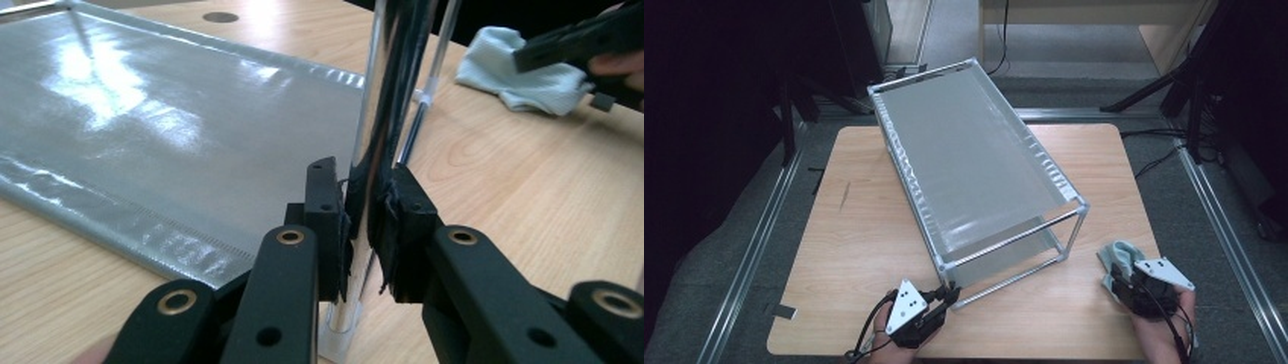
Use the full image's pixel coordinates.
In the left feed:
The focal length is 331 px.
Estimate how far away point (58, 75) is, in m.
0.297
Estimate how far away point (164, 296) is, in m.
0.060
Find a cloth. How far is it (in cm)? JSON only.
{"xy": [515, 71], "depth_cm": 34.2}
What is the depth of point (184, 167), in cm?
22.2
